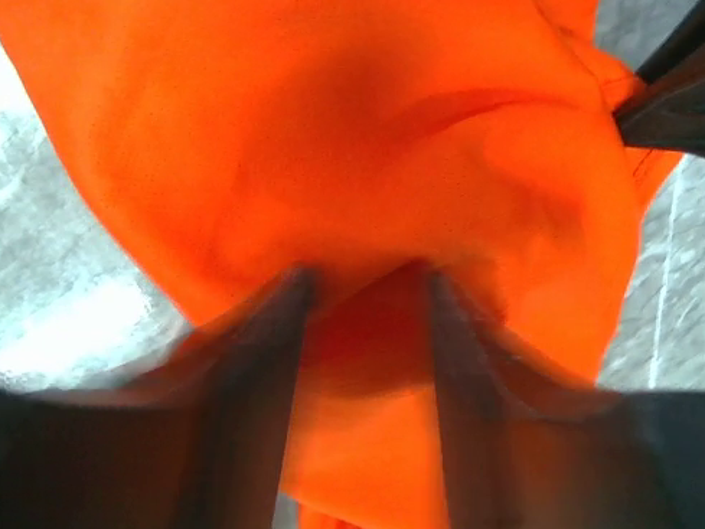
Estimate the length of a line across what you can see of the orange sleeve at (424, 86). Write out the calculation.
Actual span: about 18.1 cm
Edge pixels: (119, 240), (597, 0)
Apparent span = sqrt((597 - 119)^2 + (240 - 0)^2) = 535 px
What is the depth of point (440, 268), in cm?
16.0
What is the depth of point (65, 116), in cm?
15.5
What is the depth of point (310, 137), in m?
0.158
